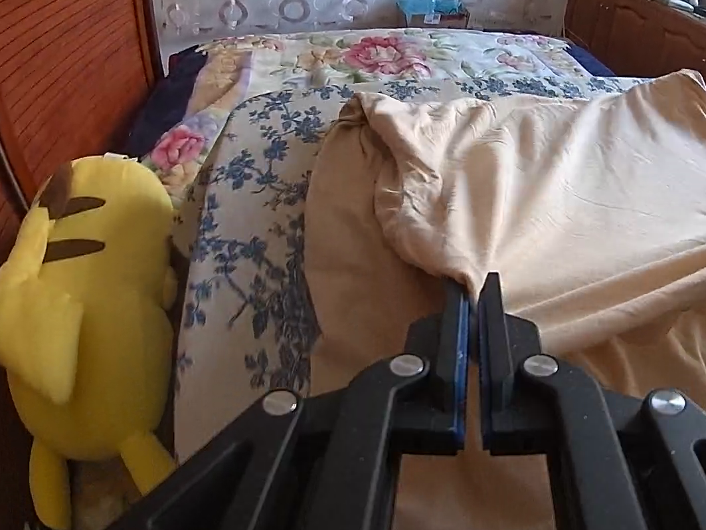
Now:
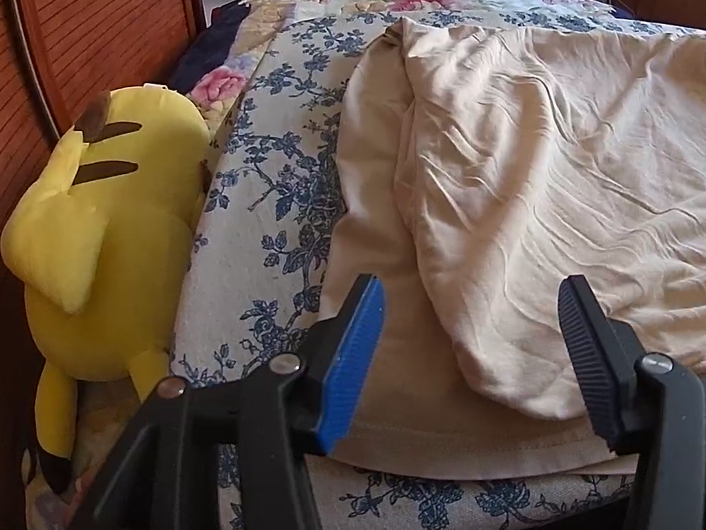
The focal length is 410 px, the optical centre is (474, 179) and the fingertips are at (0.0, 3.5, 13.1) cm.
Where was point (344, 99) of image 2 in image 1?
[307, 196]
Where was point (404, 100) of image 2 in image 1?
[368, 188]
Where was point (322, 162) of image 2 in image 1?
[291, 272]
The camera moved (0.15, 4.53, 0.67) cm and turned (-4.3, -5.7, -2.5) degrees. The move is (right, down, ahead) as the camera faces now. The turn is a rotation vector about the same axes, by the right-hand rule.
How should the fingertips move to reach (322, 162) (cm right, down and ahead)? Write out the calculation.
Match in image 1: (291, 272)
Lens distortion: too large to triangulate
Estimated depth ≈ 23.5 cm
Right of the camera ≈ -9.1 cm
Down from the camera ≈ -1.0 cm
From the fingertips = (right, down, depth) − fingertips = (-9.1, -1.0, 23.5) − (0.0, 3.5, 13.1) = (-9.1, -4.5, 10.4) cm
Between the fingers? no
